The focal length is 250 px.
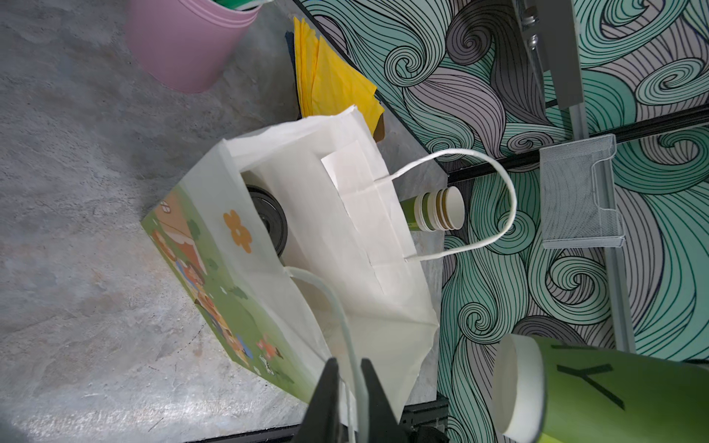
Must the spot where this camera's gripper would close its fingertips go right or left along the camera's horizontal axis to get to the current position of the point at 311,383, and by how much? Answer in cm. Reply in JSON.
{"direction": "left", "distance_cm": 2.2}

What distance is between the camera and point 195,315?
0.327 m

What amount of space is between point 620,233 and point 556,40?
470mm

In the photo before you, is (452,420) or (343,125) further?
(452,420)

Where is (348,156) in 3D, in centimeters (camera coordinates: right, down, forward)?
(-0.1, -5.7, 21.3)

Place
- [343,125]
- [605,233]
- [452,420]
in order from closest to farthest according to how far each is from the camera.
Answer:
[343,125], [605,233], [452,420]

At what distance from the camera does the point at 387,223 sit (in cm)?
22.4

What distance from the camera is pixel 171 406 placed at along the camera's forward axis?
0.984ft

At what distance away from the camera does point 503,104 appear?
683 mm

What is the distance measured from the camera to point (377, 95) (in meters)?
0.683

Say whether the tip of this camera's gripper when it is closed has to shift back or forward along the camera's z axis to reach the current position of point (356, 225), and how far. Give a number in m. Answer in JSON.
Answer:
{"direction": "forward", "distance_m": 0.147}

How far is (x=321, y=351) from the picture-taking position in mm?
138

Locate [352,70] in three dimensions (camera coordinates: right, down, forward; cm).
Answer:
(0.7, -27.5, 46.5)

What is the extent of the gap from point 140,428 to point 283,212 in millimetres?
279

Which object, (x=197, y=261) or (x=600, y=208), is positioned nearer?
(x=197, y=261)

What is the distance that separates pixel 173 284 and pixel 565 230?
855 mm

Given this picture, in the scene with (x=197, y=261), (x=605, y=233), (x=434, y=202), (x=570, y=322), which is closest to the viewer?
(x=197, y=261)

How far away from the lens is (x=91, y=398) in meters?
0.255

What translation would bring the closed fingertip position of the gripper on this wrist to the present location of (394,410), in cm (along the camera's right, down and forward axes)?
(3.8, 8.6, 10.6)

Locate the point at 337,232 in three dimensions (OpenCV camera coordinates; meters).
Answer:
(-0.012, 0.005, 0.257)

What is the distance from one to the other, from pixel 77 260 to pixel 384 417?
35.1 cm

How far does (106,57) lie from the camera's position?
0.950ft

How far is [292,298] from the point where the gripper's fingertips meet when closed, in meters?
0.051

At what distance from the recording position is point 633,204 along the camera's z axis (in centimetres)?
62.8

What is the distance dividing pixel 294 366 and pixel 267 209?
0.499ft

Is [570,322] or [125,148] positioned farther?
[570,322]

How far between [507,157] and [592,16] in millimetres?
423
